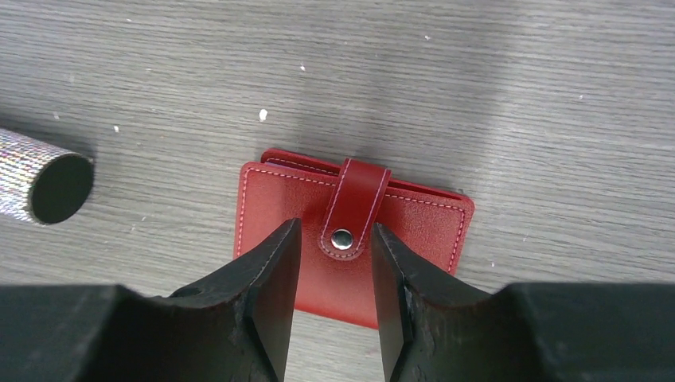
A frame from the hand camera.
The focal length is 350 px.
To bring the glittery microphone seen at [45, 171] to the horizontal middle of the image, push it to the right.
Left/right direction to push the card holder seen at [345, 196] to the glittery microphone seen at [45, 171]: left.
